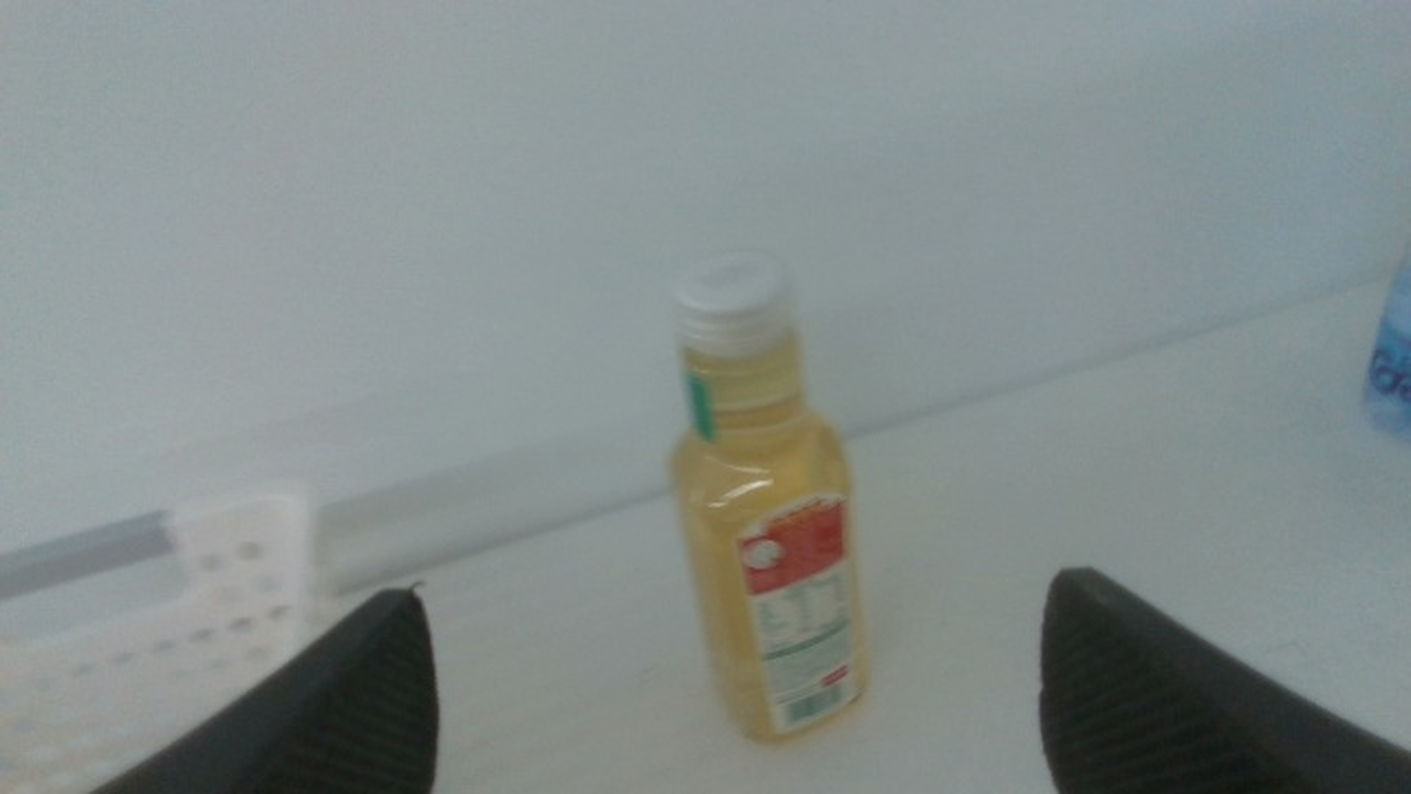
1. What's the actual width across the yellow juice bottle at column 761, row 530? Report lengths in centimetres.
6.1
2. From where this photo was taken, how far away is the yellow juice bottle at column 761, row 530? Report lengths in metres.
0.335
